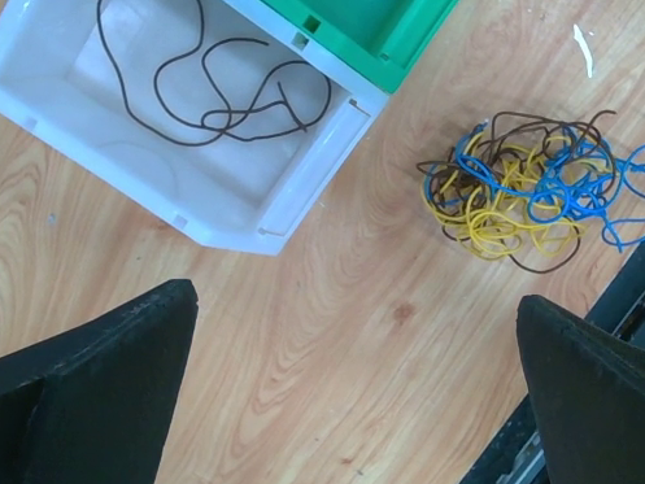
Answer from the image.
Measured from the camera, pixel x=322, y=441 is 43.2 cm away.
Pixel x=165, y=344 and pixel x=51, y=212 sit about 29.5 cm from each other.
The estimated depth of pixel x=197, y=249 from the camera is 38.8 cm.
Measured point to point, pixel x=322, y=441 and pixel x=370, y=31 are 29.7 cm apart.
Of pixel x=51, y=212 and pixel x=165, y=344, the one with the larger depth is pixel x=51, y=212.
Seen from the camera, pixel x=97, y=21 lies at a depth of 33.9 cm.
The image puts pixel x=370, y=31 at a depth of 33.6 cm.
